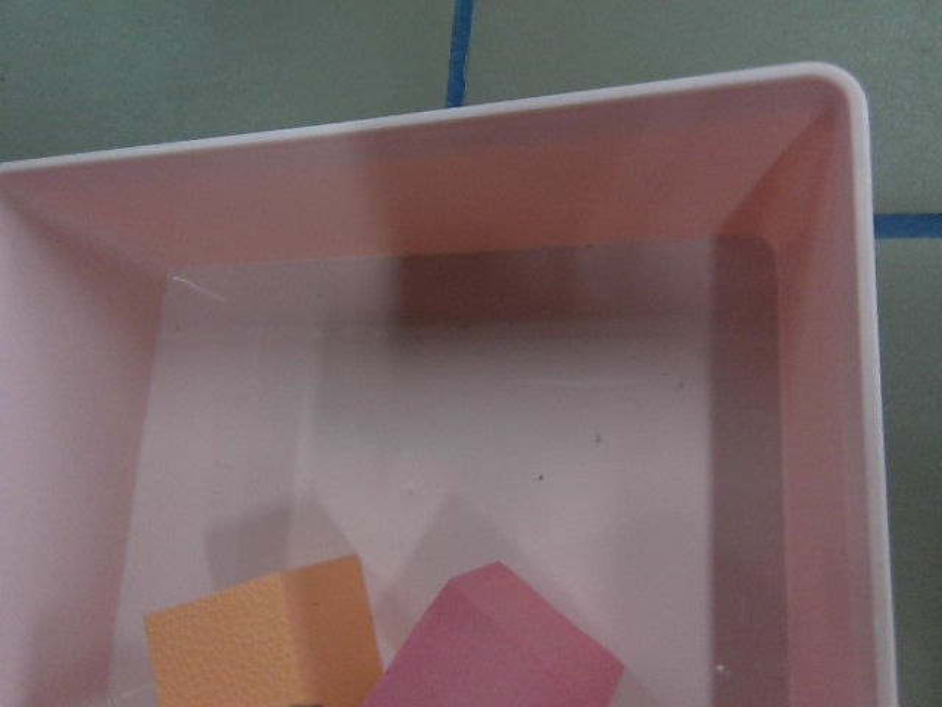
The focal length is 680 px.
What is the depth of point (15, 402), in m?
0.290
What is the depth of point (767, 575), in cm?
25.3
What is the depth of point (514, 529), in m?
0.284
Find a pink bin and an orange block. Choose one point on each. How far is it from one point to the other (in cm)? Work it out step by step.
Pink bin: pixel (554, 338), depth ≈ 29.5 cm
Orange block: pixel (283, 639), depth ≈ 24.0 cm
Difference across the image ≈ 14.9 cm
Depth difference = 29.5 - 24.0 = 5.5 cm
Total distance = sqrt(difference across the image^2 + depth difference^2) = sqrt(14.9^2 + 5.5^2) = 15.9 cm
